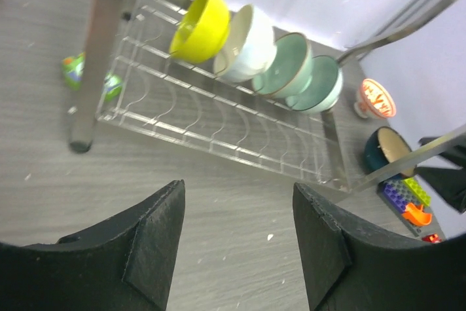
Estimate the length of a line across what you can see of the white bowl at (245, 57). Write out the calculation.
True size ~ 10.7 cm
Edge pixels: (234, 82), (264, 13)
Apparent size = sqrt((264 - 234)**2 + (82 - 13)**2) = 75 px
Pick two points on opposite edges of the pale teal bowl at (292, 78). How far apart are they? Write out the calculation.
True size ~ 10.6 cm
Edge pixels: (271, 97), (307, 39)
Apparent size = sqrt((307 - 271)**2 + (97 - 39)**2) = 68 px
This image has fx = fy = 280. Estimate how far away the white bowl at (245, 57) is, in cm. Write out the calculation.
Depth = focal length * true size / apparent size = 280 * 10.7 / 75 = 39.9 cm
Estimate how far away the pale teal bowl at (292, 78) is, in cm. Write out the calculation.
Depth = focal length * true size / apparent size = 280 * 10.6 / 68 = 43.6 cm
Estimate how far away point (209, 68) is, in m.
0.514
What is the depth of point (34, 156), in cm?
30.5
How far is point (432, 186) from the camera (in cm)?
41.9
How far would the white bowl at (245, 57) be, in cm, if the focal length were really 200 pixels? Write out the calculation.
Depth = focal length * true size / apparent size = 200 * 10.7 / 75 = 28.5 cm
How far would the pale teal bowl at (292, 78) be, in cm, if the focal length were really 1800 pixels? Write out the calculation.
Depth = focal length * true size / apparent size = 1800 * 10.6 / 68 = 280.6 cm
